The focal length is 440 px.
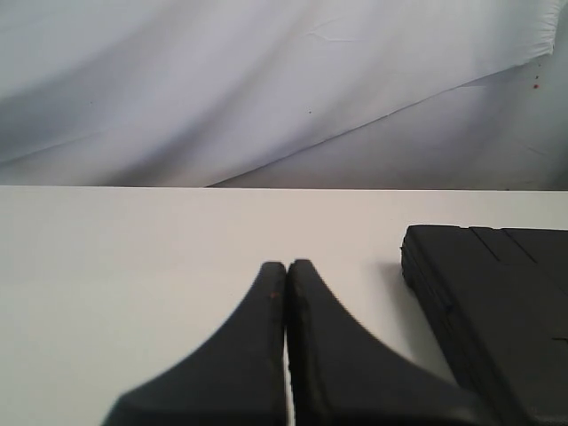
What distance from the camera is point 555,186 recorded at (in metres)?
1.097

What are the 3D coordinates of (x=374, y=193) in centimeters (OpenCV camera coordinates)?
(15.3, -0.1, 72.1)

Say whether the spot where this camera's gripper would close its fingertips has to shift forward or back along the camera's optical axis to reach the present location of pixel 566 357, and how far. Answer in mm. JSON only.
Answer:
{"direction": "forward", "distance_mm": 200}

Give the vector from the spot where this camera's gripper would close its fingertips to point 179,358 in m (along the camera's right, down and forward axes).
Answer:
(-0.090, 0.110, 0.258)

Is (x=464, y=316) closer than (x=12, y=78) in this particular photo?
Yes

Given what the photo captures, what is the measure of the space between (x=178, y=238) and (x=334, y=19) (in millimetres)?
548

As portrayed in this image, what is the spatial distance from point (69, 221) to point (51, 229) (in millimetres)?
26

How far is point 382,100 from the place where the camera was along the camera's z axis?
37.24 inches

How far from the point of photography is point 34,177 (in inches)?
35.46

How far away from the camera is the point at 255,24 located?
2.743ft

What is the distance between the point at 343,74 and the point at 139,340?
68.3 cm

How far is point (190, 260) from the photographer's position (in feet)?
1.690

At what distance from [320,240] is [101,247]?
27.3 centimetres

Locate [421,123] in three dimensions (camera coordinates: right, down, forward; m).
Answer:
(0.312, -0.157, 0.987)

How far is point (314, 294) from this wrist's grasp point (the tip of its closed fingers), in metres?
0.027

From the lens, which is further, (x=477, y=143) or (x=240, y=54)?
(x=477, y=143)

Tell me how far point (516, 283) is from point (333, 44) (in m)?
0.615

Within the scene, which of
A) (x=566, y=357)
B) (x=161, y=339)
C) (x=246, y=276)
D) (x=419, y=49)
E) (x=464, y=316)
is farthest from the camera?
(x=419, y=49)

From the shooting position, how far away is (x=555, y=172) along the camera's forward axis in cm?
108.1

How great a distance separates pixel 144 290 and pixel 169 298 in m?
0.031

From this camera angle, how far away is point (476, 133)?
3.337ft

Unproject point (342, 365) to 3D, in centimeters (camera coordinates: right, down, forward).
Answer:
(0.9, 2.6, 6.7)

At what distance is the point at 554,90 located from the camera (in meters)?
0.996

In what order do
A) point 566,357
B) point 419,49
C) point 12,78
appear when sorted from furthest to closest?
point 419,49 → point 12,78 → point 566,357

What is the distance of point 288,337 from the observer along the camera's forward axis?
0.104 metres

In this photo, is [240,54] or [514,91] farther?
[514,91]

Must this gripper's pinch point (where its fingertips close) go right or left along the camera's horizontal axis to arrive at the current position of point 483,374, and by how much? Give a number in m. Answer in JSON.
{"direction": "right", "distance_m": 0.145}
